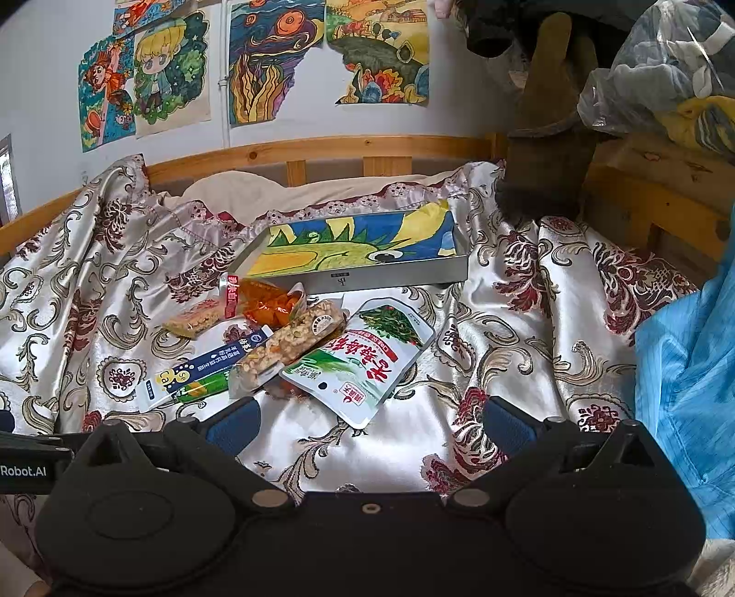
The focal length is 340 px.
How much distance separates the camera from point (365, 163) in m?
0.78

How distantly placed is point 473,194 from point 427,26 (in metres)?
0.52

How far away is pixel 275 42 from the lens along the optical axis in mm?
645

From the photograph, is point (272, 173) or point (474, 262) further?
point (272, 173)

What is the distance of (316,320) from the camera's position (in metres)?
0.35

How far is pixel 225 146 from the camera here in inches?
30.74

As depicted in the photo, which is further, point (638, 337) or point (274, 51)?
point (274, 51)

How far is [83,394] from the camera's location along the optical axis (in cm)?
26.9

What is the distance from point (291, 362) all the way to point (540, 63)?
1.729 ft

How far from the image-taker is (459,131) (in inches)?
31.06

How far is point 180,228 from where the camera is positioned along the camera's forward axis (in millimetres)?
647

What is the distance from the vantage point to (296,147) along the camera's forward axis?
2.457 ft

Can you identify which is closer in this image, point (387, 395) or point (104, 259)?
point (387, 395)

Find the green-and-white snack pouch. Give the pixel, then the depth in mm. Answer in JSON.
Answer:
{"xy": [363, 358], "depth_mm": 304}

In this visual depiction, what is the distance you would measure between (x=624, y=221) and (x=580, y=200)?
0.08m

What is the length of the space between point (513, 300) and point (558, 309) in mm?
87

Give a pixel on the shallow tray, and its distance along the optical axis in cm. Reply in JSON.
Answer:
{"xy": [395, 275], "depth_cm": 43.6}

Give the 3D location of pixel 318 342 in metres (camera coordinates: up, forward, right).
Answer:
(-0.027, 0.356, -0.056)

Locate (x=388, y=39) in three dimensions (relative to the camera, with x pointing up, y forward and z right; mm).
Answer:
(700, 658, 41)
